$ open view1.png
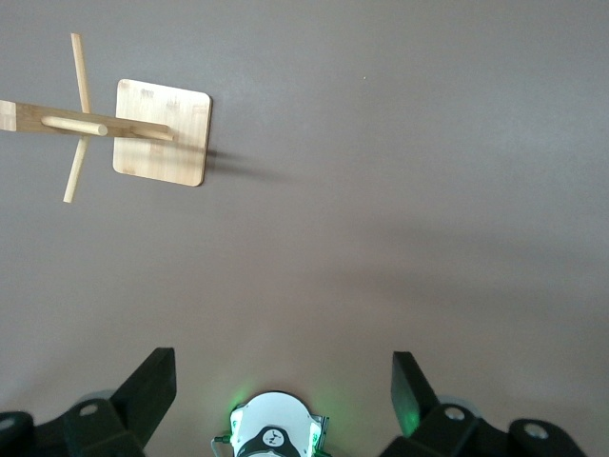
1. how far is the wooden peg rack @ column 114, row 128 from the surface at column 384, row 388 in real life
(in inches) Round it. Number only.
26
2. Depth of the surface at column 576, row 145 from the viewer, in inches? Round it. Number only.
25
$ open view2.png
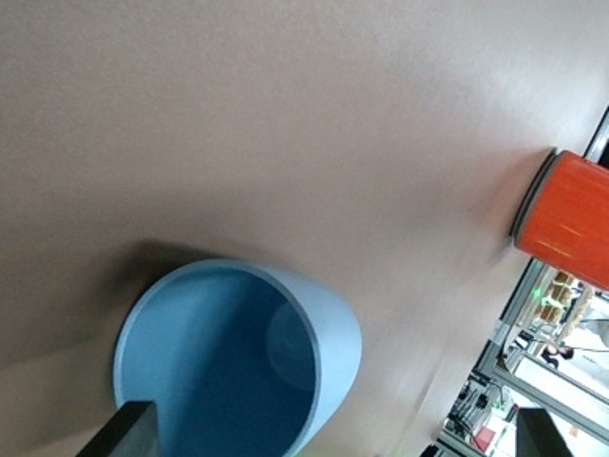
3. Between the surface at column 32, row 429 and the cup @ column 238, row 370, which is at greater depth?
cup @ column 238, row 370
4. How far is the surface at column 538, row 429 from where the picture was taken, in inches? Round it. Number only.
5
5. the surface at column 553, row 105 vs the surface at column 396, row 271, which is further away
surface at column 553, row 105
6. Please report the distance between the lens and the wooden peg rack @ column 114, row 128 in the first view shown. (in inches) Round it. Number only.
18
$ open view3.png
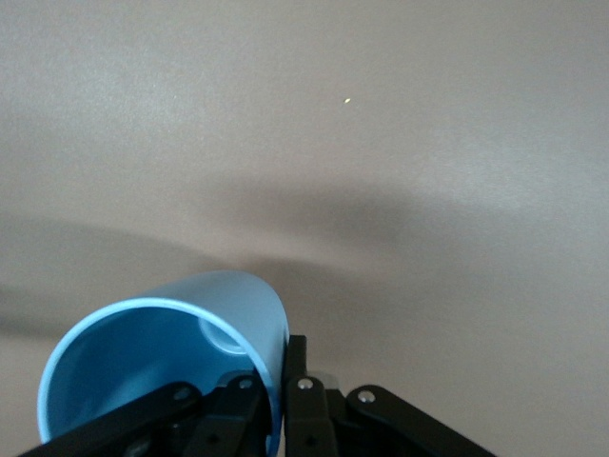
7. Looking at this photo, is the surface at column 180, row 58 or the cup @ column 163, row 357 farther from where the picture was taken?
surface at column 180, row 58
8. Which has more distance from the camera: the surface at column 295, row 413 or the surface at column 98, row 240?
surface at column 98, row 240
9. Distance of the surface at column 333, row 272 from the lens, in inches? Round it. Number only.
10
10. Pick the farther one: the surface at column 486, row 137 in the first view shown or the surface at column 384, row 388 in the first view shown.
surface at column 384, row 388 in the first view shown
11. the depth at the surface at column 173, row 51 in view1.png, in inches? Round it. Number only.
24
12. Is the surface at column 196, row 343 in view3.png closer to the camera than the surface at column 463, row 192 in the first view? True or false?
true
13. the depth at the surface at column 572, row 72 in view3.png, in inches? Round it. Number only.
10
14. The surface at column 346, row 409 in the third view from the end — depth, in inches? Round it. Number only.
30
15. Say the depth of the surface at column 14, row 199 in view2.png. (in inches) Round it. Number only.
7
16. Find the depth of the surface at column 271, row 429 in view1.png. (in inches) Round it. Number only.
26
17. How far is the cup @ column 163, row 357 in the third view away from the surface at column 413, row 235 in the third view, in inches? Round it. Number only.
7
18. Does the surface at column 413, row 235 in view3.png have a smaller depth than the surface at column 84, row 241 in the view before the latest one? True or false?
false
